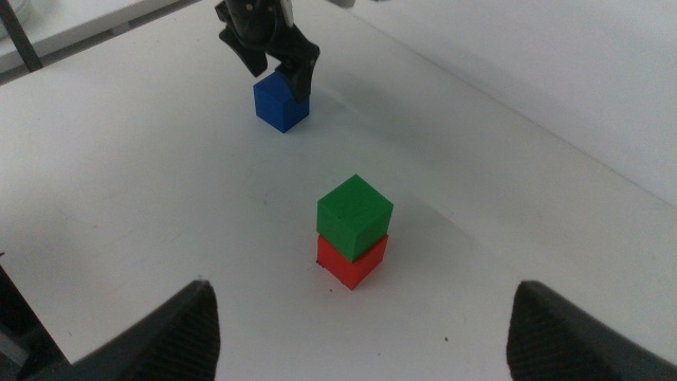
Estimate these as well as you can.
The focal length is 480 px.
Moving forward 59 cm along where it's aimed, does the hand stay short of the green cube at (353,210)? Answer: nope
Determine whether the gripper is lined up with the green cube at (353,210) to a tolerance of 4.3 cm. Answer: nope
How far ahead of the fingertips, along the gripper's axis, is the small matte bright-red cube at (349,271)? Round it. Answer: I'd say 32 cm.
